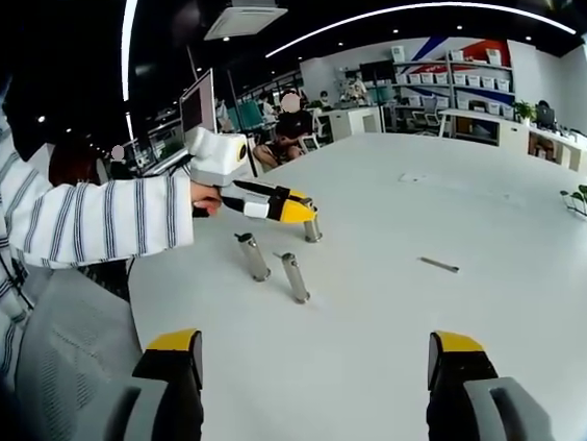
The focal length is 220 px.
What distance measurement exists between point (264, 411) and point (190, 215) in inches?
9.98

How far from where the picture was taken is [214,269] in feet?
1.086

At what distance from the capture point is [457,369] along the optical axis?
2.15 inches

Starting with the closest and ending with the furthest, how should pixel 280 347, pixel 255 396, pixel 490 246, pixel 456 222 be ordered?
pixel 255 396 → pixel 280 347 → pixel 490 246 → pixel 456 222

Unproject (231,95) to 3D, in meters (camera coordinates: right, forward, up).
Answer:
(-0.571, 1.730, 1.145)

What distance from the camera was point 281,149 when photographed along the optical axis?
2334 millimetres

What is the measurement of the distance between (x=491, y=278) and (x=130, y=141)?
5.860 metres

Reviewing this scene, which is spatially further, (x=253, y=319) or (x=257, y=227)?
(x=257, y=227)

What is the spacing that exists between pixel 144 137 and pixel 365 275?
5718 mm

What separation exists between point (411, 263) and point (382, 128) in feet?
13.687

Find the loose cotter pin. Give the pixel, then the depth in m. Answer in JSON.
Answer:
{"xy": [439, 266], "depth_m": 0.221}

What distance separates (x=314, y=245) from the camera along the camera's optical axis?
12.74 inches

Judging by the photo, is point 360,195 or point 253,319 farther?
point 360,195

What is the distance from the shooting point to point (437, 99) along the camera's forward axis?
3.654 metres

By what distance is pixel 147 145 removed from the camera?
13.651 feet

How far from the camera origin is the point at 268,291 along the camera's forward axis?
0.263 meters

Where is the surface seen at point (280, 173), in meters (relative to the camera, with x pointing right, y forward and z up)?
(-0.042, 0.702, 0.151)

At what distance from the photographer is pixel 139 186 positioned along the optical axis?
0.794 ft
